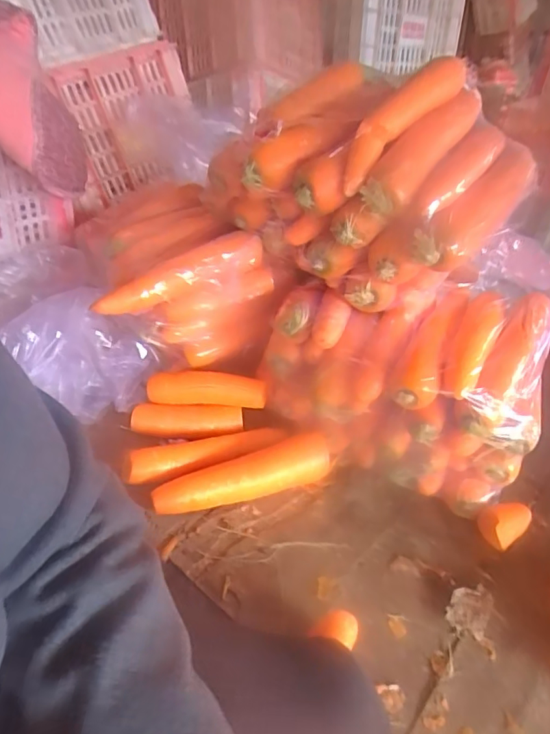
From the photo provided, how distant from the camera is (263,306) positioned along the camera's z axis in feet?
2.28

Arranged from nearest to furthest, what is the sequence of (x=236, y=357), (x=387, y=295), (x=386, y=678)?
(x=386, y=678), (x=387, y=295), (x=236, y=357)

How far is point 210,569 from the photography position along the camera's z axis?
0.55 metres

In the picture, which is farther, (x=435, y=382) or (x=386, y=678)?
(x=435, y=382)

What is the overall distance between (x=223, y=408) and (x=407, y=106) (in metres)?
0.42

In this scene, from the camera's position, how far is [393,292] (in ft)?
1.98

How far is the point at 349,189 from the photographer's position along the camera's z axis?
54.0cm

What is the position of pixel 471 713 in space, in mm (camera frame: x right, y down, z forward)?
(176, 311, 453)

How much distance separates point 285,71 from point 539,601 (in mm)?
1195

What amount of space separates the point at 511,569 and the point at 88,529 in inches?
18.87

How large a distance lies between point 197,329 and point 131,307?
103 millimetres

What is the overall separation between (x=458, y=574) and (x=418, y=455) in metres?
0.14

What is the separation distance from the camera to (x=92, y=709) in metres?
0.23

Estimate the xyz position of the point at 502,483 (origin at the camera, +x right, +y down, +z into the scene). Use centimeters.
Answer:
(26.2, 13.4, 58.4)

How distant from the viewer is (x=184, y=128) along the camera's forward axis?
93.1cm

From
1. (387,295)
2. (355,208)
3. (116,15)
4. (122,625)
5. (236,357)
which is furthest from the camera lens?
(116,15)

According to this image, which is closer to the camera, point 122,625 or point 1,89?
point 122,625

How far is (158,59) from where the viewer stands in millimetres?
919

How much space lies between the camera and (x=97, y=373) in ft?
2.16

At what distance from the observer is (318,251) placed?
0.61m

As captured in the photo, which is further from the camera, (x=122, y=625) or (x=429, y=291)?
(x=429, y=291)

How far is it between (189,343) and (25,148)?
0.994 feet

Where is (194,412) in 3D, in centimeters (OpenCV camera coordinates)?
(-10.9, 6.1, 68.4)
